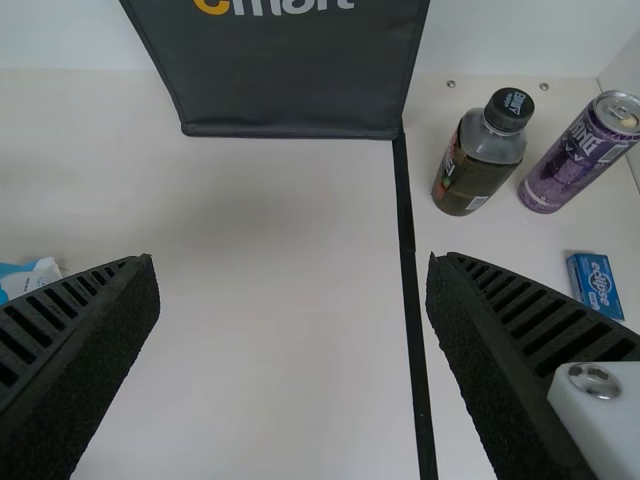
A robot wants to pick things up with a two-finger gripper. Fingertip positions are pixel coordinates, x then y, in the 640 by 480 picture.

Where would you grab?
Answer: [[458, 111], [537, 148]]

